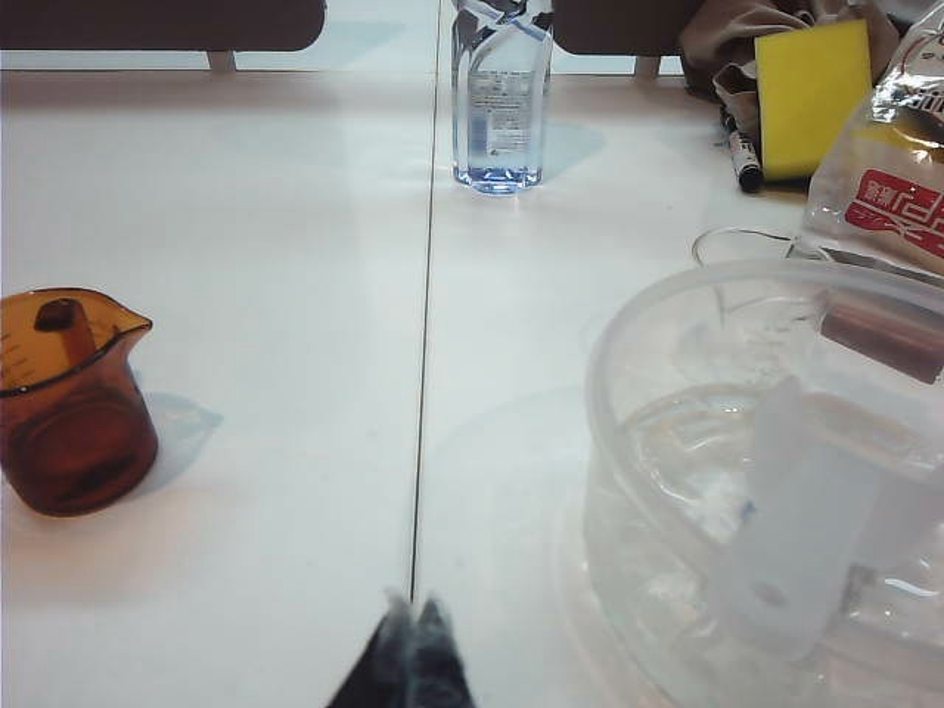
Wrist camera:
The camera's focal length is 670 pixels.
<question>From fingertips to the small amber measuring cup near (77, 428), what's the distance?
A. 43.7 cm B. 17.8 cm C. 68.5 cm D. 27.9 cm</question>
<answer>B</answer>
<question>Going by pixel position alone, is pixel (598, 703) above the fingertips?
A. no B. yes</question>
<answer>A</answer>
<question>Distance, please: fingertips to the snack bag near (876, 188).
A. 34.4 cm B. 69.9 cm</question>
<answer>A</answer>
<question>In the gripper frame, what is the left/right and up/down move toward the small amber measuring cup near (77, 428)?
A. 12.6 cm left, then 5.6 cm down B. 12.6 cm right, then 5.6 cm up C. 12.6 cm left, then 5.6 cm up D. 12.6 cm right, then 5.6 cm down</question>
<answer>A</answer>
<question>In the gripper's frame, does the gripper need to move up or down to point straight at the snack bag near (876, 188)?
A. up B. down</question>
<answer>B</answer>
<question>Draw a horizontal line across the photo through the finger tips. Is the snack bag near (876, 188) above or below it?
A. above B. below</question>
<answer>A</answer>
